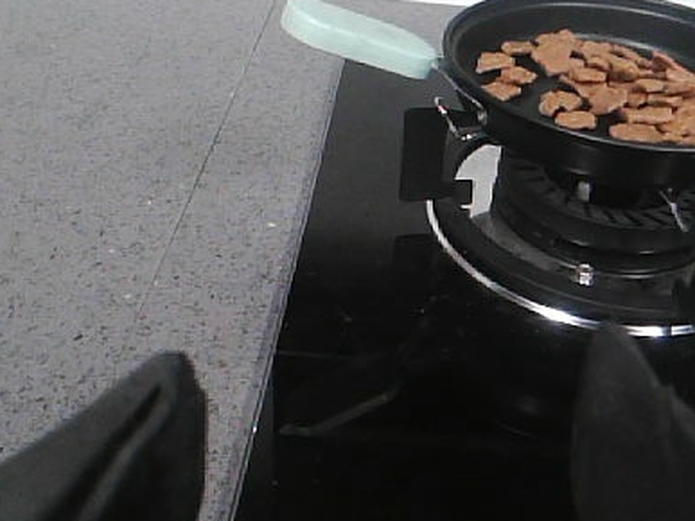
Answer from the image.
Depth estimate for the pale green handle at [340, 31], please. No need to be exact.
33cm
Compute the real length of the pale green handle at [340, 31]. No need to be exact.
6cm
